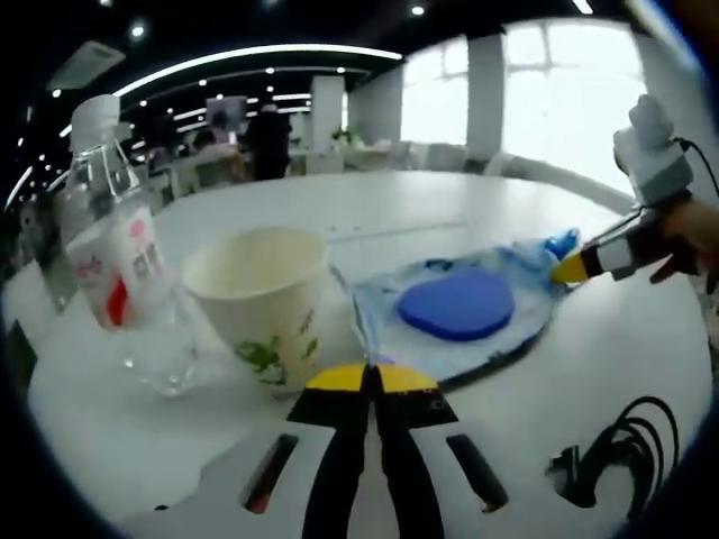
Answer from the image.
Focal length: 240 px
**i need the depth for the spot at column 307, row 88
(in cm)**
Approx. 468.1 cm.

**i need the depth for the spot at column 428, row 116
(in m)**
Approx. 3.252 m.

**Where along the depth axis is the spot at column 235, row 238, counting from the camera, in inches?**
Approx. 4.7 in.

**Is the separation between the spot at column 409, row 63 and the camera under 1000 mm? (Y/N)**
N.

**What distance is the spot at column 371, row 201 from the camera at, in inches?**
Approx. 19.0 in.

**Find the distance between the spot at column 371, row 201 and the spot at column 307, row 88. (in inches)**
Approx. 244.0 in.

